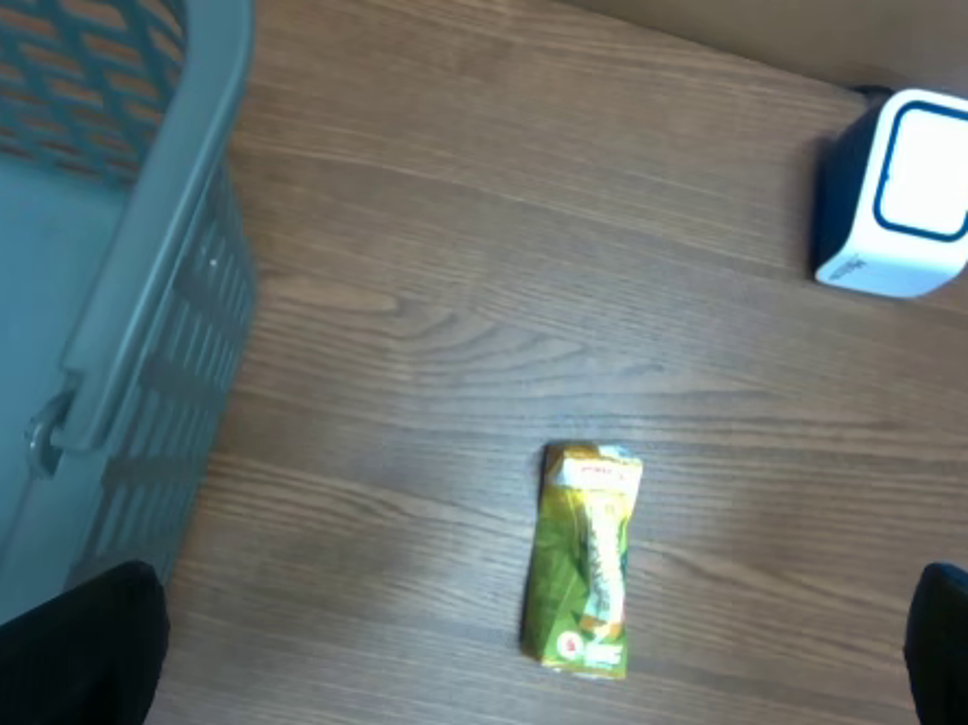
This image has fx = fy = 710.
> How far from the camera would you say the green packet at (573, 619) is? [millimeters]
415 mm
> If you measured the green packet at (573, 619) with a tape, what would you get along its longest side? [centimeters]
13.1 cm
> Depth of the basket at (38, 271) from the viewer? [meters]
0.428 m
